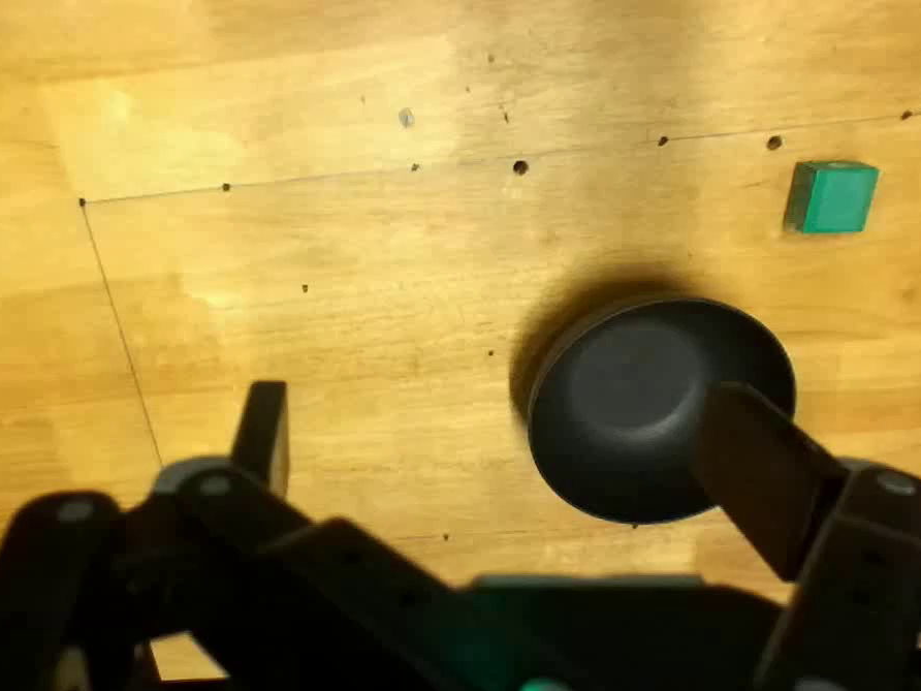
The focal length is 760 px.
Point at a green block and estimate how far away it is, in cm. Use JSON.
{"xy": [837, 199], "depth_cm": 47.0}
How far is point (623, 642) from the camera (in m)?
0.09
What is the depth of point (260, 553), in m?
0.09
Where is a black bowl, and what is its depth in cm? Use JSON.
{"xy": [631, 376], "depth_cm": 52.3}
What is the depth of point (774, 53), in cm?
45.8
